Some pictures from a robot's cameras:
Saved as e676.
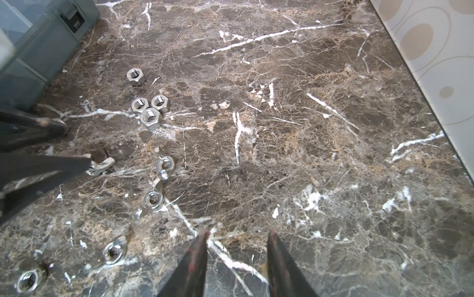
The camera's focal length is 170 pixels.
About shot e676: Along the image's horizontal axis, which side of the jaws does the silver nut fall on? left
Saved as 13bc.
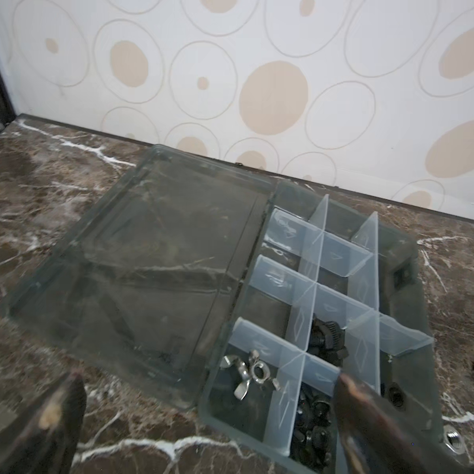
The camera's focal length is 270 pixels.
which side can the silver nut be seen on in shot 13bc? right
